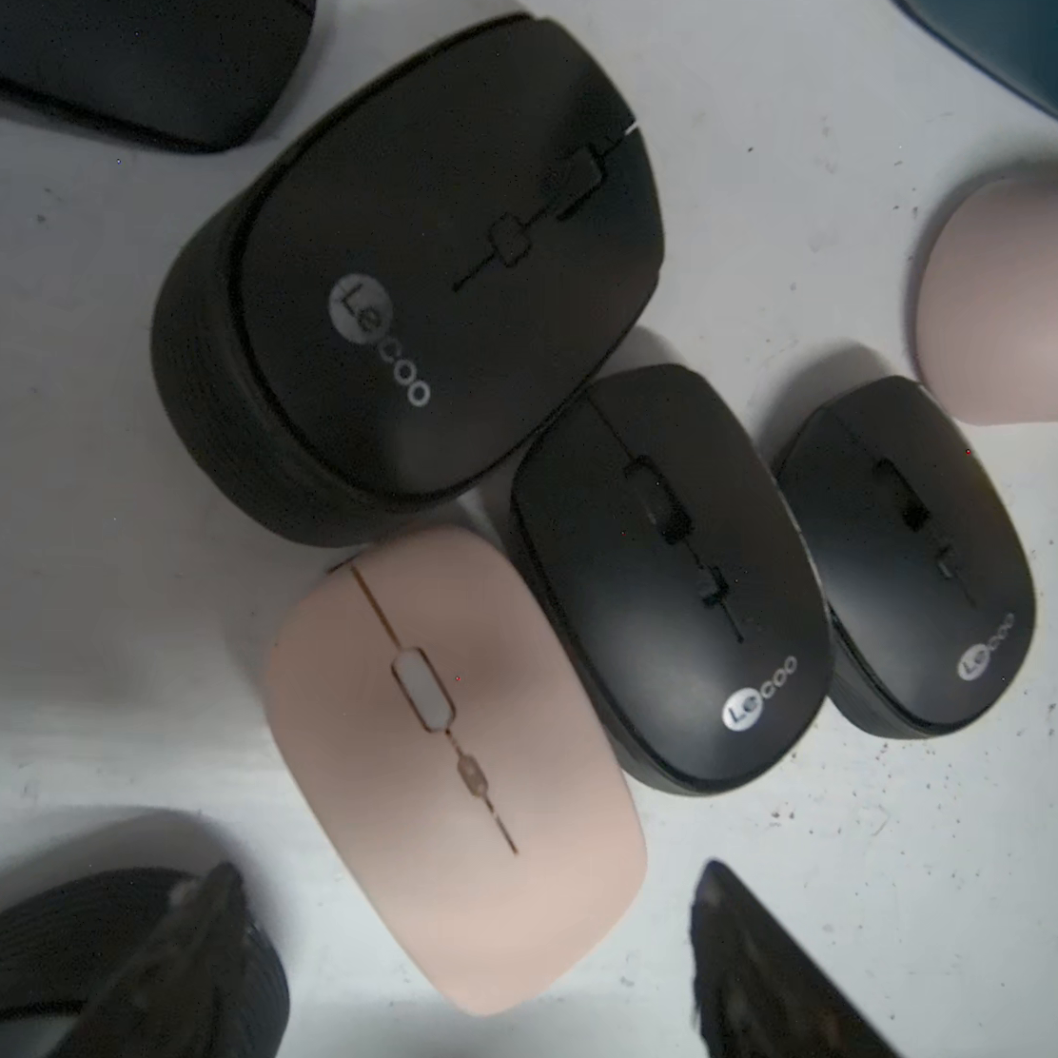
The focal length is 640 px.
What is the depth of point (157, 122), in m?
0.091
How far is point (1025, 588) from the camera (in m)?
0.163
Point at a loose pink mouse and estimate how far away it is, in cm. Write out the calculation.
Location: (446, 762)
Edges: (332, 843), (584, 694)
Size in pixels = √((584 - 332)² + (843 - 694)²) = 293 px
Real size ≈ 5.5 cm
Depth = focal length · real size / size in pixels = 640 · 5.5 / 293 = 12.0 cm
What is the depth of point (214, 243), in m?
0.091
